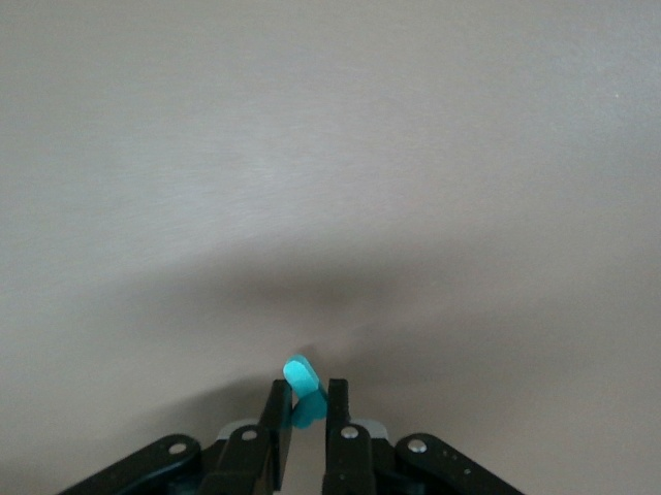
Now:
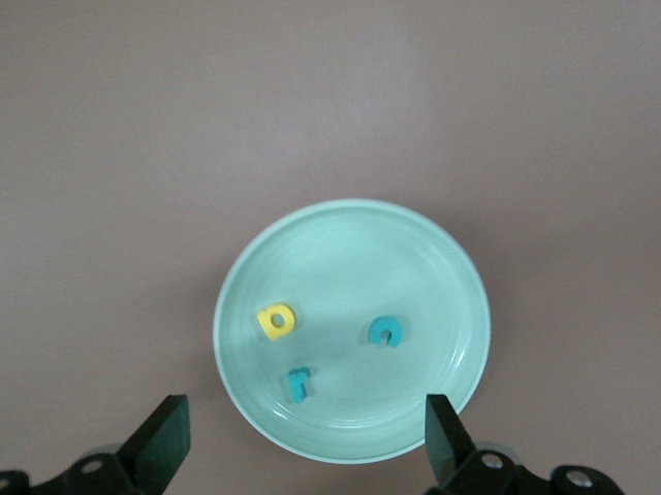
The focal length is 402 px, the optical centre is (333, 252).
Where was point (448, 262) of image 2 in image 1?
out of view
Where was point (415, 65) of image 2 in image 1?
[5, 254]
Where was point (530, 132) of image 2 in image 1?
[215, 358]
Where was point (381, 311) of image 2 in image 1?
out of view
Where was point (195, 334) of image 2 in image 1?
out of view
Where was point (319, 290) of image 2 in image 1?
out of view
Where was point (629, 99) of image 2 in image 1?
[376, 306]
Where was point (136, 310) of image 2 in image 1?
out of view
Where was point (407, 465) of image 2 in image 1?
out of view
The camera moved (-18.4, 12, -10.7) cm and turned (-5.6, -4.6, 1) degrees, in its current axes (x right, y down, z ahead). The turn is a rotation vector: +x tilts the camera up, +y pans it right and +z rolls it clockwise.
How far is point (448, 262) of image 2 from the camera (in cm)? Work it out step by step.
Match in image 1: out of view, so can't triangulate
Depth by eye: about 28.8 cm
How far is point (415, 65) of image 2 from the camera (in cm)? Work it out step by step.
Match in image 1: (5, 254)
Lens distortion: small
Without the rotation = (5, 254) rotated by (5.6, 4.6, -1) degrees = (54, 221)
Parallax in x = 54 - 415 = -361 px
Pixels from centre = 54 - 333 = -279 px
Depth = (focal length * move right - pixels from centre * move ahead) / parallax = (402 * (-18.4) - (-279) * (-10.7)) / (-361) = (-7396.8 - 2985.3) / (-361) = -10382.1 / (-361) = 28.8 cm
